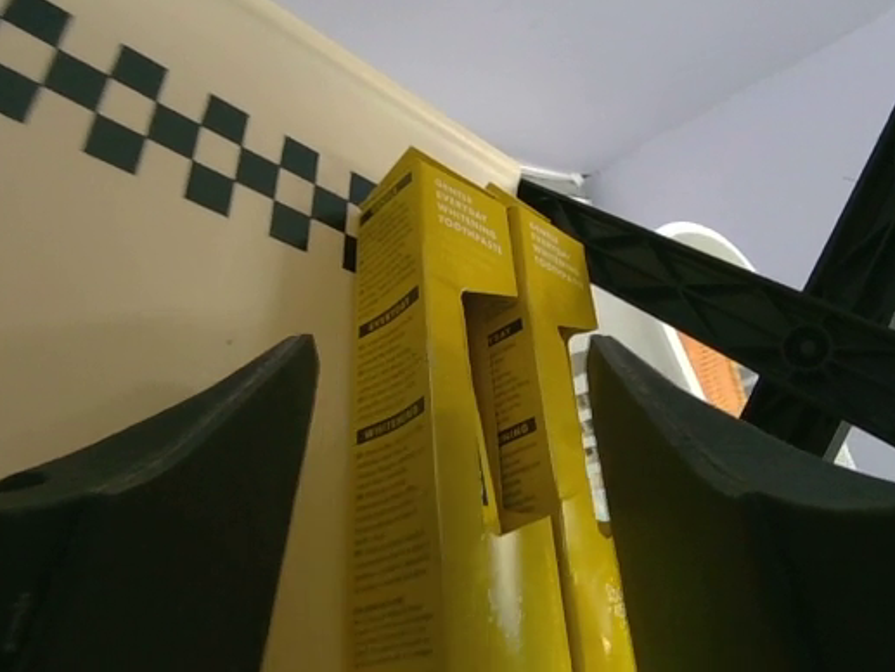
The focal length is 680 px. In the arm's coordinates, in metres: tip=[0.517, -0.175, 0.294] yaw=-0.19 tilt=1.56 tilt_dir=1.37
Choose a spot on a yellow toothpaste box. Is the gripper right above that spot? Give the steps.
Yellow toothpaste box: pixel (452, 593)
Spot straight below the gripper: (408, 372)
Offset right in the image ~ 0.013 m
Offset up in the image ~ -0.045 m
Image right, in the arm's axes = (cos(yaw), sin(yaw)) = (cos(-0.19), sin(-0.19)) = (0.982, -0.189)
Image up, in the arm's axes = (-sin(yaw), cos(yaw)) = (0.189, 0.982)
Move = offset right * image right + offset up * image up = 0.013 * (0.982, -0.189) + (-0.045) * (0.189, 0.982) = (0.004, -0.047) m
Target = tip + move = (0.517, -0.175) + (0.004, -0.047) = (0.521, -0.222) m
Length of the move = sqrt(0.004**2 + (-0.047)**2) = 0.047 m
Lined up (within 0.02 m)? 0.047 >= 0.02, so no
